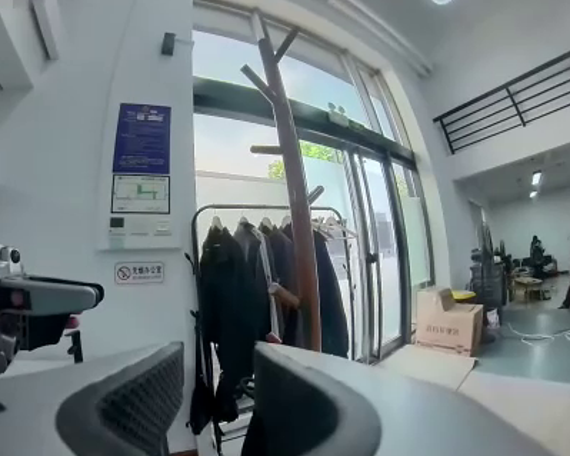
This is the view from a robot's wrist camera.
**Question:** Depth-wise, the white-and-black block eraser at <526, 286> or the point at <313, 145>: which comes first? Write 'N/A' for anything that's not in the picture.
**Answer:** N/A

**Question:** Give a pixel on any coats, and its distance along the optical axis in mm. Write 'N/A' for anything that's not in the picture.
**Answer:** <226, 285>, 881 mm

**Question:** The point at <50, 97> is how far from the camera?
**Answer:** Approximately 659 mm.

